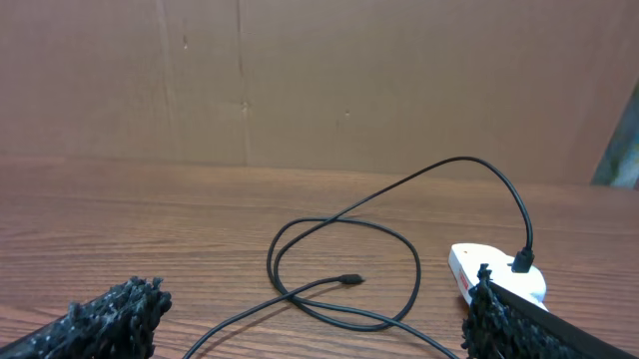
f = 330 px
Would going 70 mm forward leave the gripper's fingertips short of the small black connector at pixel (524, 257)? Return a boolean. true
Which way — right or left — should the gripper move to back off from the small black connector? left
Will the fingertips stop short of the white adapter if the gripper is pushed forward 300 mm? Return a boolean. false
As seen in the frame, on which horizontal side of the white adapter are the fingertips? left
